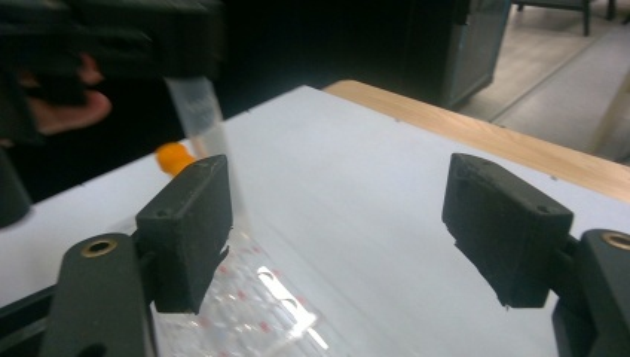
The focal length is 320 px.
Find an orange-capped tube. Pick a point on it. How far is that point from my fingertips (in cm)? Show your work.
Where the fingertips would meet: at (340, 197), depth ≈ 11.2 cm
Orange-capped tube: at (174, 158), depth ≈ 21.3 cm
Forward = object depth - fingertip depth = 21.3 - 11.2 = 10.1 cm
Right of the fingertips ≈ -10.2 cm
Down from the fingertips ≈ -2.0 cm
Total distance = √(forward² + right² + down²) = √(10.1² + (-10.2)² + (-2.0)²) = 14.5 cm
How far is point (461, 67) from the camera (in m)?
1.532
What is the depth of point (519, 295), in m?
0.076
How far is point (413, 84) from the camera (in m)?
1.430
